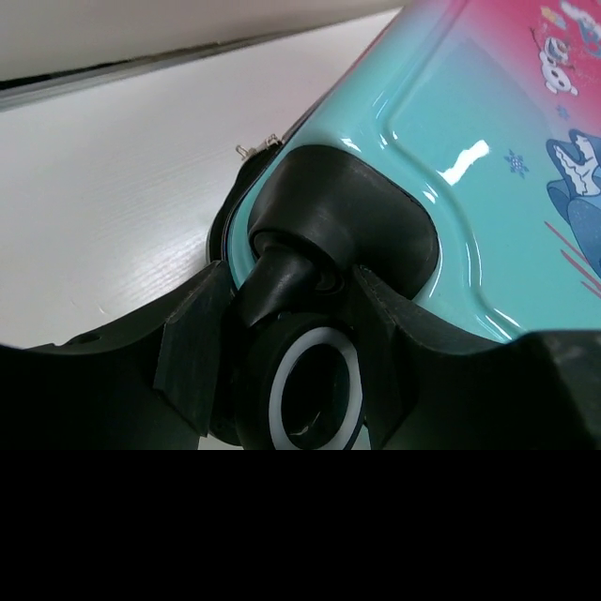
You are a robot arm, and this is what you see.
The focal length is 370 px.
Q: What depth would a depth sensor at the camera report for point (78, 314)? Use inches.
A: 10.9 inches.
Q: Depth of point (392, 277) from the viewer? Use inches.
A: 5.9 inches.
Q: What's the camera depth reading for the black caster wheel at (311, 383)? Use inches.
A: 5.0 inches.
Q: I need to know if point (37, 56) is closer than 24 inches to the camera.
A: Yes.
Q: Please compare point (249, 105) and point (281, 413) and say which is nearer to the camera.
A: Point (281, 413).
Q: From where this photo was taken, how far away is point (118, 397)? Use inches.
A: 2.5 inches.
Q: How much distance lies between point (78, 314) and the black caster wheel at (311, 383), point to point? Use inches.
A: 8.9 inches.
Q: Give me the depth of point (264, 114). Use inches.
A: 16.9 inches.
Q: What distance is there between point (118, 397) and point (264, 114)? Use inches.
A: 15.7 inches.
